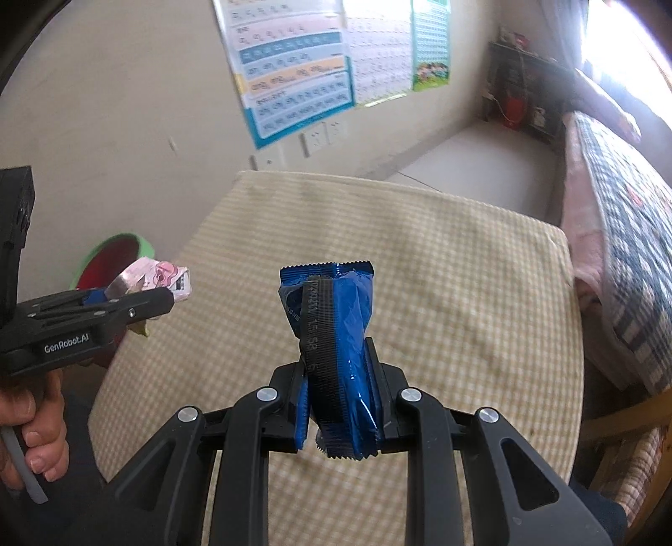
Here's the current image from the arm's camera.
**Question:** Please report the distance between the lens and point (434, 350). (Unit: cm) Round it. Just the number.
**Answer:** 21

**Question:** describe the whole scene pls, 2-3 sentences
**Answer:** It's an indoor room with a table under a beige checked cloth in the middle and a bed with blue checked bedding on the right. Printed charts hang on the pale wall, and bright light comes in at the top right. In the foreground one black gripper holds a blue packet, while a second one at the left, with a hand on it, has a pinkish-white wrapper at its tip.

**Question:** For the log: distance between the blue snack wrapper located at (331, 336) and point (163, 296), in cm? Round it. Just the number.
**Answer:** 13

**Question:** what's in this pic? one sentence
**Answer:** A black gripper holds a shiny blue packet in front of a table with a checked cloth, in a room with a bed and charts on the wall.

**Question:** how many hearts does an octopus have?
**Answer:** An octopus has three hearts.

**Question:** Camera-wise, point (469, 255) or point (332, 93), which is closer?
**Answer:** point (469, 255)

**Question:** Would point (163, 296) be farther from the viewpoint than the blue snack wrapper located at (331, 336)? (yes/no)
**Answer:** Yes.

